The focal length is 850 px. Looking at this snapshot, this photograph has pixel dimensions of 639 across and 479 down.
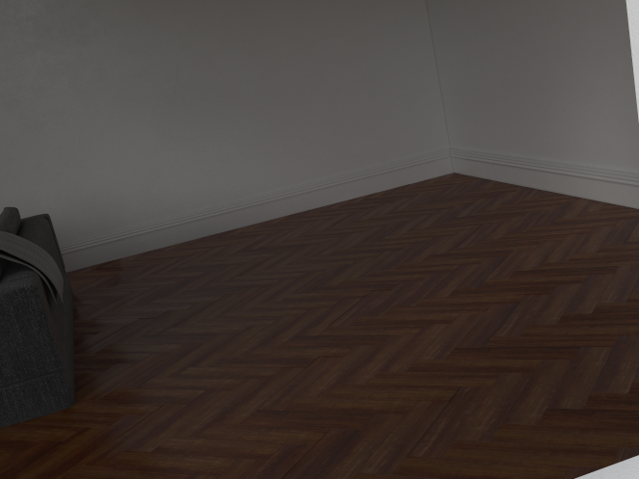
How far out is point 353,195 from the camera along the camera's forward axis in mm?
8131

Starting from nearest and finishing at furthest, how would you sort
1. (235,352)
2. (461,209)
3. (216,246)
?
(235,352) → (461,209) → (216,246)

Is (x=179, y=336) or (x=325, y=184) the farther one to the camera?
(x=325, y=184)

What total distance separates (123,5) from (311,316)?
3.84 meters

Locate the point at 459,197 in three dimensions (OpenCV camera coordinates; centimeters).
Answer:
(117, -35, 717)

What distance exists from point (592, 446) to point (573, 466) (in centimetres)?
14

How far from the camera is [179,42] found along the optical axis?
7.50 m

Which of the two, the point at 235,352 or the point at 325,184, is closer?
the point at 235,352

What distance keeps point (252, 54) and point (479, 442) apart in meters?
5.40

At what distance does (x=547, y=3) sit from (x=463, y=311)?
9.26 ft

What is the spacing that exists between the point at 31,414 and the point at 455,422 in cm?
215

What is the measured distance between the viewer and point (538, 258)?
4.98m

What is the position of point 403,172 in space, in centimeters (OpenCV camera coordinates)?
(81, -64, 824)

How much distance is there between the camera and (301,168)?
7.97 metres

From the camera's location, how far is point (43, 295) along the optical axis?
13.9 ft

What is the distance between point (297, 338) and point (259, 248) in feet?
7.95

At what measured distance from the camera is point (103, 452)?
3.57 m

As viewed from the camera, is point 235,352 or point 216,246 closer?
point 235,352

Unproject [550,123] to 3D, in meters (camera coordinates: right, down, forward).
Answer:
(1.74, -0.87, 6.45)

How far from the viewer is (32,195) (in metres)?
7.37

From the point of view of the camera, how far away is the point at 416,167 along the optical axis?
8270mm

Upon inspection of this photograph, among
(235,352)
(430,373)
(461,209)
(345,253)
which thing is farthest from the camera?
(461,209)

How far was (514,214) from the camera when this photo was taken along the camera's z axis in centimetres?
617
